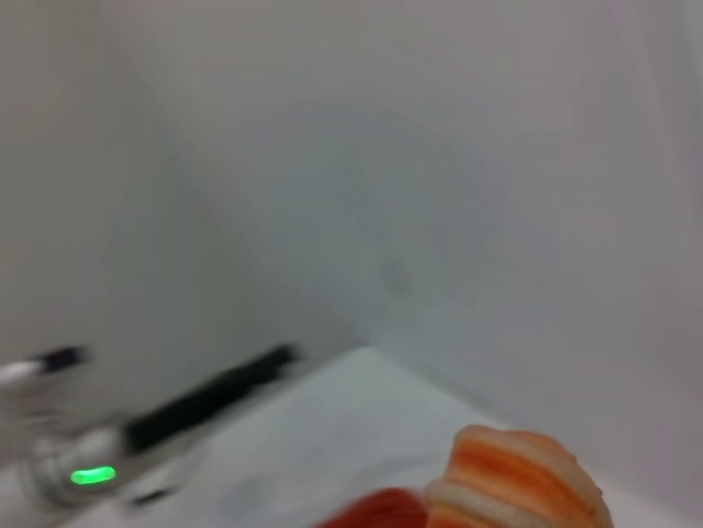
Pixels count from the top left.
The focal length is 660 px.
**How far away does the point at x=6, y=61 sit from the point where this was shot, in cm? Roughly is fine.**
84 cm

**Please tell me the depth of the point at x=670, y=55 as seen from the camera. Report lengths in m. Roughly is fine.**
0.32 m

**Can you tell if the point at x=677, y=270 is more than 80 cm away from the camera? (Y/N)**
N

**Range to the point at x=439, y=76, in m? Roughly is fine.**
0.47 m

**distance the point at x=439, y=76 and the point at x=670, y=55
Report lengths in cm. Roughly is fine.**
18 cm

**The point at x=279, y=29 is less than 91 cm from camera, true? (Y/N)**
Y

